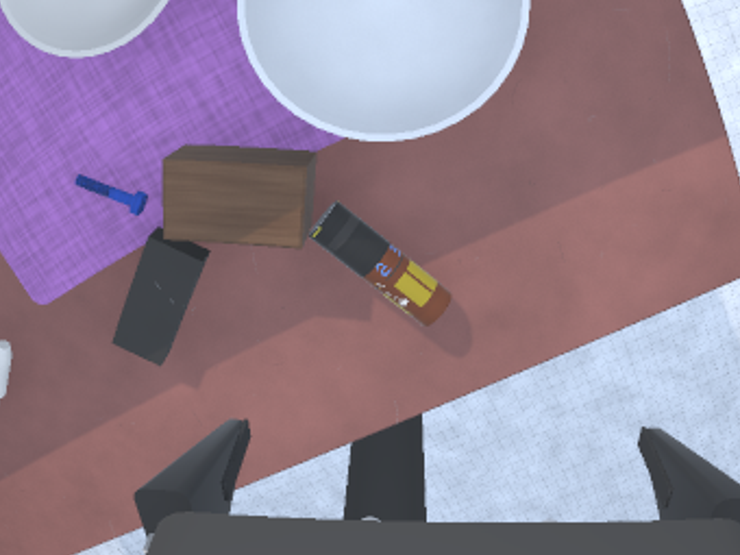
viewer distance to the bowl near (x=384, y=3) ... 10 inches
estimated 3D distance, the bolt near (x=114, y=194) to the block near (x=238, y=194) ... 3 inches
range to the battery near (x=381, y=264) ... 12 inches
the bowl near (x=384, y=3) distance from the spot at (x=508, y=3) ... 2 inches
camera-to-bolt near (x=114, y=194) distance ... 12 inches
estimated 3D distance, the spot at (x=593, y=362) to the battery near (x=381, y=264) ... 45 inches
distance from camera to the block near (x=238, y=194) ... 11 inches
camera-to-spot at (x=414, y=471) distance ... 27 inches
